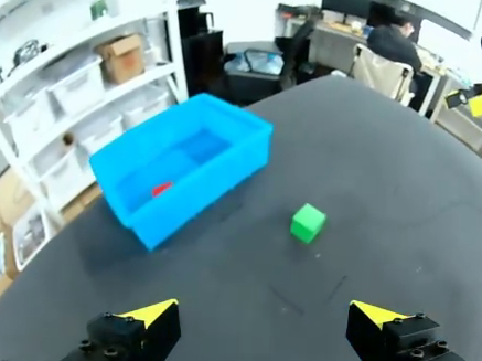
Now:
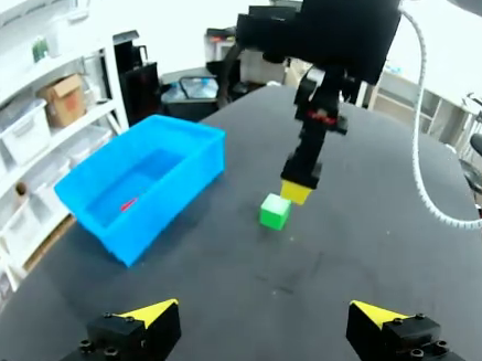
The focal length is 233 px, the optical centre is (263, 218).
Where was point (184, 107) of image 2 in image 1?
[245, 81]
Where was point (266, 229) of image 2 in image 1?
[295, 239]
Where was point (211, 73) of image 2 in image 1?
[278, 49]
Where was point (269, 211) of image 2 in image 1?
[301, 223]
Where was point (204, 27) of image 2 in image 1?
[276, 1]
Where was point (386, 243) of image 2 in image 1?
[413, 281]
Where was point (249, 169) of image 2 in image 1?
[294, 168]
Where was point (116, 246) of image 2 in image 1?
[139, 230]
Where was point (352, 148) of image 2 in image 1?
[403, 162]
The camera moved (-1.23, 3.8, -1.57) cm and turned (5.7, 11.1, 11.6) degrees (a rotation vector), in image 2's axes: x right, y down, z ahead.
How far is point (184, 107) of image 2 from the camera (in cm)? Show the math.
In image 1: (245, 81)
Lens distortion: too large to triangulate
Depth by eye ≈ 105.4 cm
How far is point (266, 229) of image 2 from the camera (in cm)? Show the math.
In image 1: (295, 239)
Lens distortion: small
Corrected for the turn = (295, 239) rotated by (-5.7, -11.1, -11.6) degrees = (256, 260)
Parallax in y = 260 - 229 = 31 px
Pixels from centre = 260 - 218 = 42 px
Depth = (focal length · move down - pixels from centre · move ahead) / parallax = (233 · 3.8 - 42 · (-1.57)) / 31 = (885.4 - (-65.94)) / 31 = 951.34 / 31 = 30.7 cm
